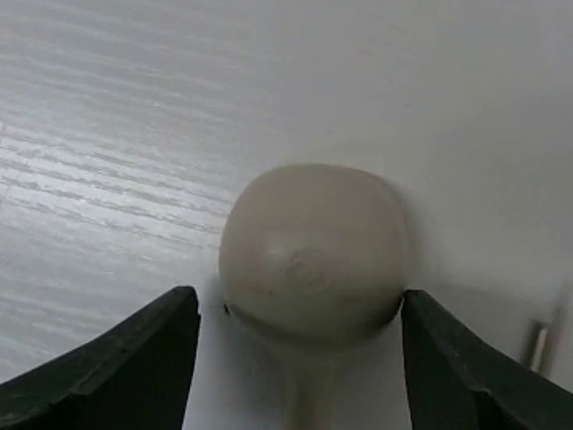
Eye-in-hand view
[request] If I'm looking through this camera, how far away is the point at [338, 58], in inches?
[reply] The camera is 6.2 inches from the point at [338, 58].
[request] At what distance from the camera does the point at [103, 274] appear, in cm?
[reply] Looks like 16.6 centimetres.
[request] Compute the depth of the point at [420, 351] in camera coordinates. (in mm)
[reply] Maybe 120 millimetres.
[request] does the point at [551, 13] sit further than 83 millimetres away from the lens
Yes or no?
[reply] yes
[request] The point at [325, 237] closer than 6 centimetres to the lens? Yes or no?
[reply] no
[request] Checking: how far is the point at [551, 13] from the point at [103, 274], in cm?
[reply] About 13.1 centimetres apart.
